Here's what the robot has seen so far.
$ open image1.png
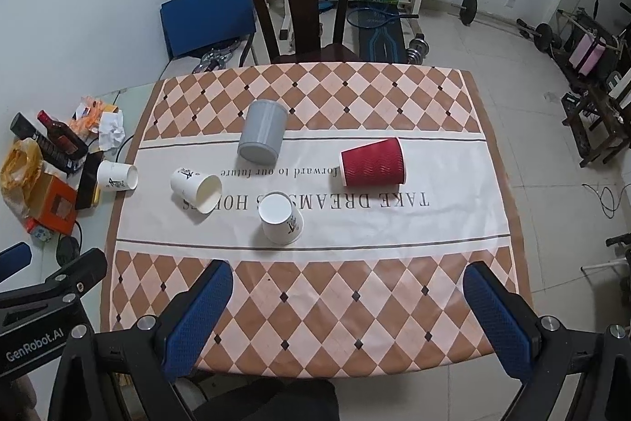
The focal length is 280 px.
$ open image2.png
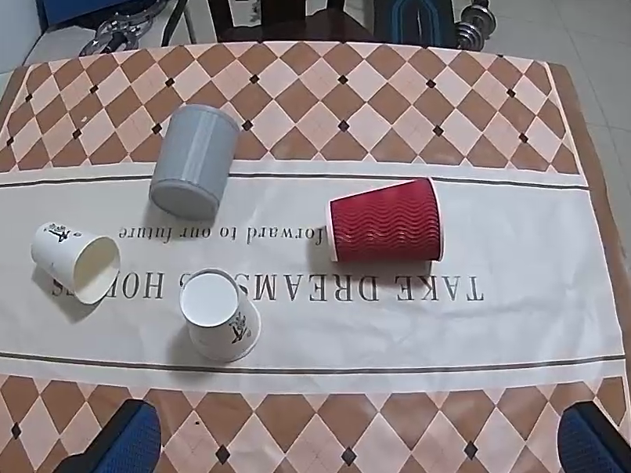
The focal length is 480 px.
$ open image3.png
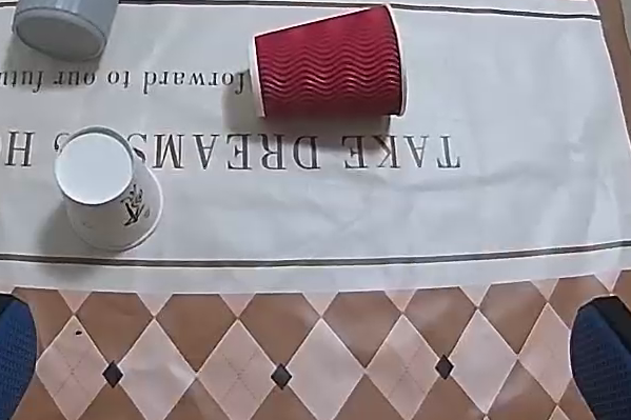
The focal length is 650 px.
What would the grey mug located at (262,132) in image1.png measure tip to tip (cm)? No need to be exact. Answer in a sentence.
At its longest, the grey mug located at (262,132) in image1.png measures roughly 12 centimetres.
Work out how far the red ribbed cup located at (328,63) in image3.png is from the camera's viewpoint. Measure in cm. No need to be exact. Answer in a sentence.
The estimated depth of the red ribbed cup located at (328,63) in image3.png from the camera is 46 centimetres.
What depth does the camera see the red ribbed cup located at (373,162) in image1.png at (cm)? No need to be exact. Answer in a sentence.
The red ribbed cup located at (373,162) in image1.png appears at a camera distance of 47 centimetres.
